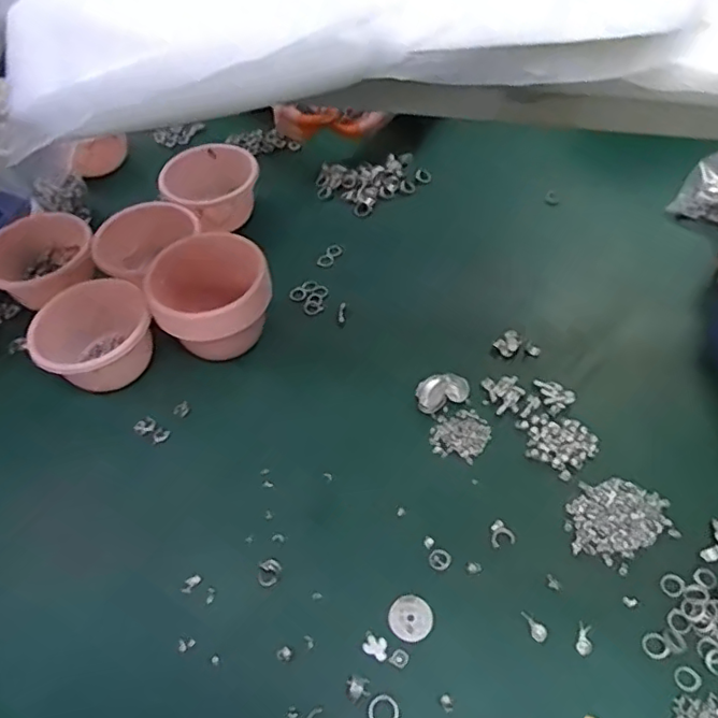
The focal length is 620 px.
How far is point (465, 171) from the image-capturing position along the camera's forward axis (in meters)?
1.046

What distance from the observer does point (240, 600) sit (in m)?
0.640

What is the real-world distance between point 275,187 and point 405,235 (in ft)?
0.806

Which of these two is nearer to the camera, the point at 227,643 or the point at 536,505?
the point at 227,643

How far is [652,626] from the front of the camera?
597 mm

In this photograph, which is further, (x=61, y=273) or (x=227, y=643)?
(x=61, y=273)

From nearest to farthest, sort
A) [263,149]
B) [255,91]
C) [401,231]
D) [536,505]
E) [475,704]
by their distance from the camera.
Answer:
[255,91] → [475,704] → [536,505] → [401,231] → [263,149]

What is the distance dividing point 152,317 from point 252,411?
6.72 inches

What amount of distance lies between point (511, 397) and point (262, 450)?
1.020 feet

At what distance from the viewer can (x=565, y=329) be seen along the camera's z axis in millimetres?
843

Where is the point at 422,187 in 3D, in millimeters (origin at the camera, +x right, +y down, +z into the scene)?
(107, -287, 1045)

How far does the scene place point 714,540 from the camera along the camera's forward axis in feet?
2.124

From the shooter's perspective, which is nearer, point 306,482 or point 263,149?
point 306,482

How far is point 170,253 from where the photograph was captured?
795 millimetres

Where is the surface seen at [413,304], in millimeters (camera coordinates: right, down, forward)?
(77, -77, 890)

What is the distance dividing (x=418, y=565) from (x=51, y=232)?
704mm

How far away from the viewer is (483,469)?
719 mm

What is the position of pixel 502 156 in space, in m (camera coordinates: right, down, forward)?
(0.240, -0.339, 1.042)

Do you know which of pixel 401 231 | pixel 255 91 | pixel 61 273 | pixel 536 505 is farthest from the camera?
pixel 401 231

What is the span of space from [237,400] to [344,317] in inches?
7.63

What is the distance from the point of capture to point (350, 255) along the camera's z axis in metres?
0.959

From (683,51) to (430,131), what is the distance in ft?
2.623

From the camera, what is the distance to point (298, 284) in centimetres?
91.8
